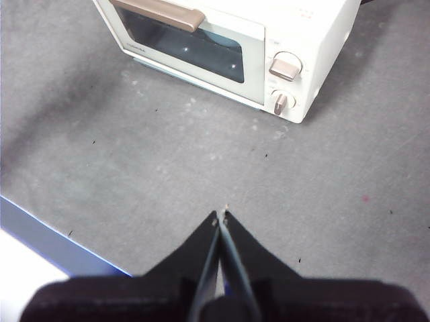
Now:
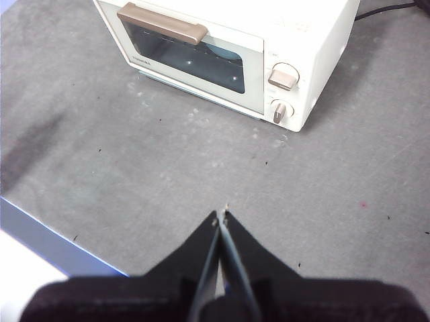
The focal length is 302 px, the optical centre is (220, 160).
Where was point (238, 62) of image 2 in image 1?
[237, 49]
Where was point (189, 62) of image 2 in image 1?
[186, 49]
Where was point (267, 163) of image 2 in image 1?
[266, 155]
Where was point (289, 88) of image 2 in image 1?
[291, 79]
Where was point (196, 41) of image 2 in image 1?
[193, 28]
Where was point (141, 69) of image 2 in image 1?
[136, 56]
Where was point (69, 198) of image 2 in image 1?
[63, 192]
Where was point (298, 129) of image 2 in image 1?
[300, 121]
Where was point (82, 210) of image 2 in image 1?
[77, 205]
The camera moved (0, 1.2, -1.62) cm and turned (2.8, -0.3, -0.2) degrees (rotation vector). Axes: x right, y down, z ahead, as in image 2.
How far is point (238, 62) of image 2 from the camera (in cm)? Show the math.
Same point in image 1: (237, 49)
Lens distortion: small
Corrected for the turn = (237, 49) rotated by (-2.8, 0.3, 0.2) degrees = (239, 65)
Disparity in y = 65 - 62 = 3 px, too small to triangulate
Depth by eye: about 43.8 cm
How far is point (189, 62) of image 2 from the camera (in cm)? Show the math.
Same point in image 1: (186, 49)
Lens distortion: small
Corrected for the turn = (186, 49) rotated by (-2.8, 0.3, 0.2) degrees = (189, 65)
Disparity in y = 65 - 62 = 3 px, too small to triangulate
Depth by eye: about 51.6 cm
